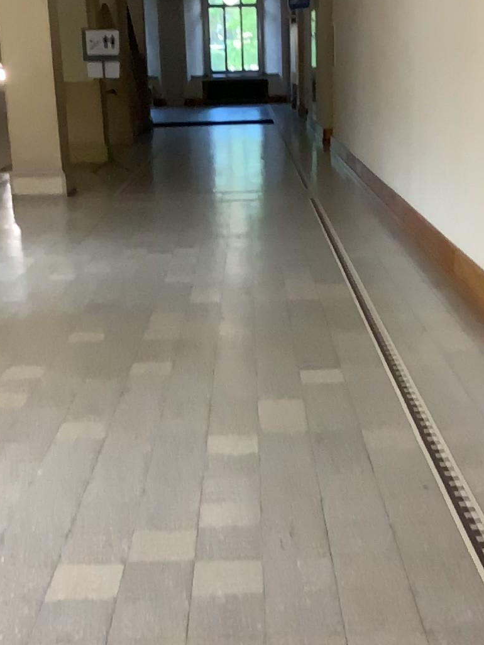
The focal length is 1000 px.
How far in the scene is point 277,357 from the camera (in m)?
4.75

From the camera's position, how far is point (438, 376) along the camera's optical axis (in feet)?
14.6

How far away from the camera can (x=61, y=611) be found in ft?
8.72

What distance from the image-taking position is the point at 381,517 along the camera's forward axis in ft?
10.3

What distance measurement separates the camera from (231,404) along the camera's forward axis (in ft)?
13.7

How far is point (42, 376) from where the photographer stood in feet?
15.1

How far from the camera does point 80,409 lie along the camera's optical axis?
164 inches

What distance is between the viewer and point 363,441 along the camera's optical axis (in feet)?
12.3

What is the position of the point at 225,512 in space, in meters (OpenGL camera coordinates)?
(-0.05, -0.61, -3.22)

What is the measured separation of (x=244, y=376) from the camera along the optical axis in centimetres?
451
